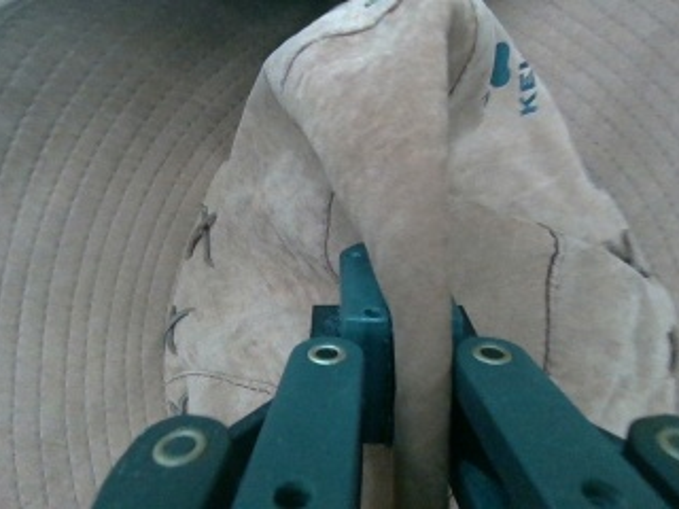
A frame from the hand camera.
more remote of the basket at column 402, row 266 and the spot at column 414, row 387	basket not visible
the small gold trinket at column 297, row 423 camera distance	no small gold trinket visible
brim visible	yes
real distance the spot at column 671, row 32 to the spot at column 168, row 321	239 mm
